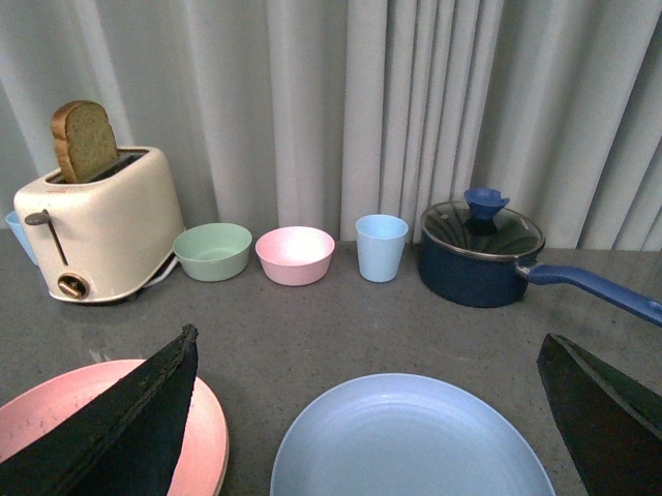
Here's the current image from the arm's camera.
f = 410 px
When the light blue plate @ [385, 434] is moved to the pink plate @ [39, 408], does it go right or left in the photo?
Left.
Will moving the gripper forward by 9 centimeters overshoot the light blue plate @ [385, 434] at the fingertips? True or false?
False.
